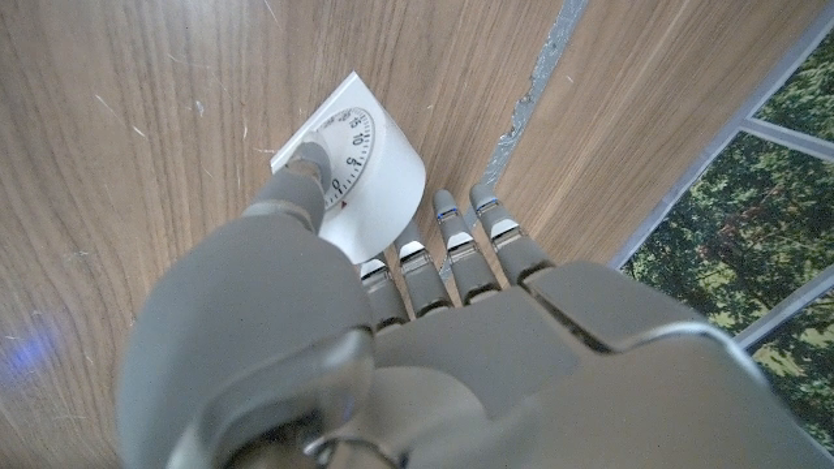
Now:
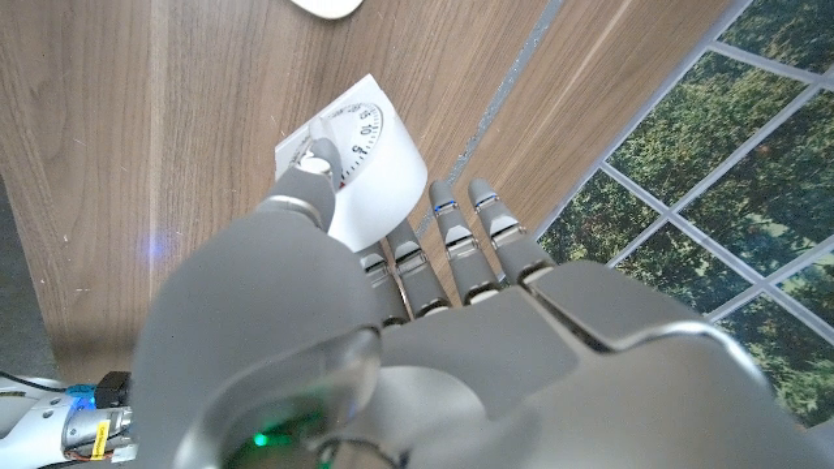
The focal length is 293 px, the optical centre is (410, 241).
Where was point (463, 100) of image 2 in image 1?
[503, 21]
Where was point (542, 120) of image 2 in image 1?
[651, 50]
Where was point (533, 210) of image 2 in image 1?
[623, 214]
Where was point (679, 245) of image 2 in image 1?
out of view
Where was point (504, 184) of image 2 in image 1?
[579, 178]
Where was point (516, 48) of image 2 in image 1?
out of view
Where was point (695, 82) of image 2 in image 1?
out of view
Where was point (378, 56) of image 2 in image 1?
out of view
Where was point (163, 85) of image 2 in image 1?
out of view
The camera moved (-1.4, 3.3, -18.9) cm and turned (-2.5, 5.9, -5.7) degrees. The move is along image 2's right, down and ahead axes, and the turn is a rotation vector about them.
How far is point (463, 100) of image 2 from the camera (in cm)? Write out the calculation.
Same point in image 1: (503, 21)
Lens distortion: small, but non-square pixels can throw off triangulation
Estimated depth ≈ 37.9 cm
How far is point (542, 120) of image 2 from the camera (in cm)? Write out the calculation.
Same point in image 1: (651, 50)
Lens distortion: small, but non-square pixels can throw off triangulation
Estimated depth ≈ 44.0 cm
